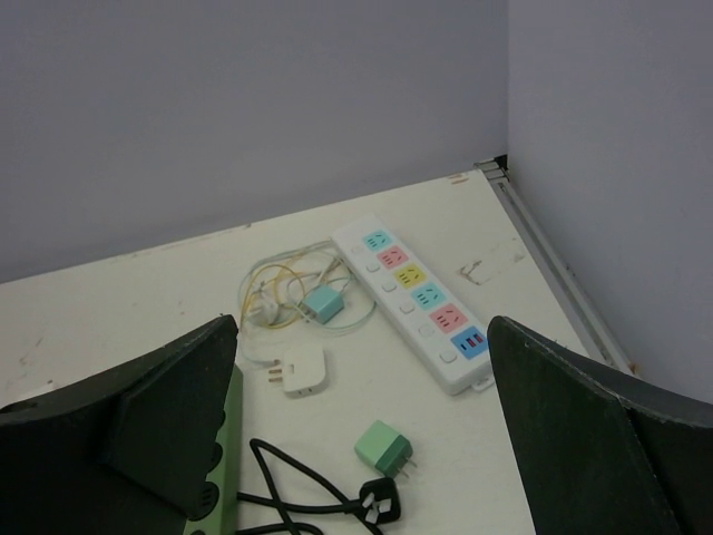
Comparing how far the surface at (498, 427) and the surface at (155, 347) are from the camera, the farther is the surface at (155, 347).
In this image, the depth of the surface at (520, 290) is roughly 569 mm.
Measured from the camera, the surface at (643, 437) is 67 mm away.
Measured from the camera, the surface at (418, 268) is 574 mm away.
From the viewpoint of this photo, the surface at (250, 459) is 479 mm away.
